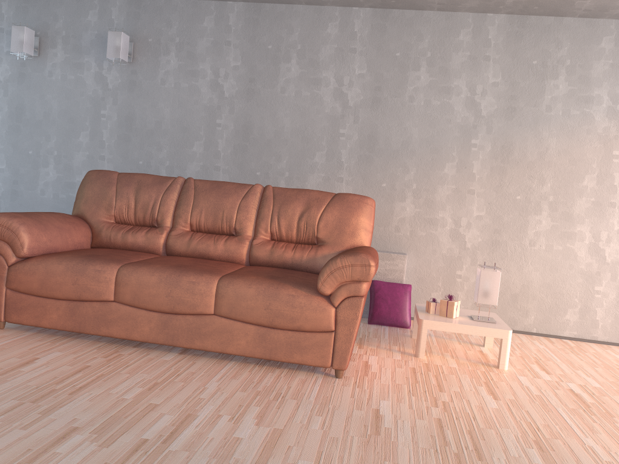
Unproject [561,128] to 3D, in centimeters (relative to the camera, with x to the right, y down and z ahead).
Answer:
(194, -80, 414)

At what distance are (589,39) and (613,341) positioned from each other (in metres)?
2.33

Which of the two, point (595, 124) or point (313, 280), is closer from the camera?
point (313, 280)

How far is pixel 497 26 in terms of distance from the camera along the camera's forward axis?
417cm

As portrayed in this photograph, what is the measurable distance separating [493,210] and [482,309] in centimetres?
79

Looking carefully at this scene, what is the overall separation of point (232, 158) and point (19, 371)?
2.54 meters

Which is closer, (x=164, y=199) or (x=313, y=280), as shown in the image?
(x=313, y=280)

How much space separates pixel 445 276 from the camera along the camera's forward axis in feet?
14.2

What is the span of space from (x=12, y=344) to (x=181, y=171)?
2.18 meters

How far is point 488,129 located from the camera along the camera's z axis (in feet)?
13.8

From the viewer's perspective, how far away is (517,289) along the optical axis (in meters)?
4.24

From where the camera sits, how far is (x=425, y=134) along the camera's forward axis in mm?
4293

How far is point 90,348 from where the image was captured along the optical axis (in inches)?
111

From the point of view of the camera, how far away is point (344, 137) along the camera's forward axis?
14.4 feet

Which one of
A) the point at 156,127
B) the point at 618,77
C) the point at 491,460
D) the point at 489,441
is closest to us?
the point at 491,460

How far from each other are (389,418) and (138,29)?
388 centimetres

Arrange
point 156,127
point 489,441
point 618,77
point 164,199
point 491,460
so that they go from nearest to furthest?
point 491,460, point 489,441, point 164,199, point 618,77, point 156,127

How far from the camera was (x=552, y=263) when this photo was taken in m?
4.20

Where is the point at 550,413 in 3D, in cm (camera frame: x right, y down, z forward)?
(114, 86, 254)

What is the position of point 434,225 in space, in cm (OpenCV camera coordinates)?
(100, -6, 431)

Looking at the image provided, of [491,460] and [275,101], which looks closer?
[491,460]

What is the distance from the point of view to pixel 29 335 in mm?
2963

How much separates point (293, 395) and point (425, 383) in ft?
2.52
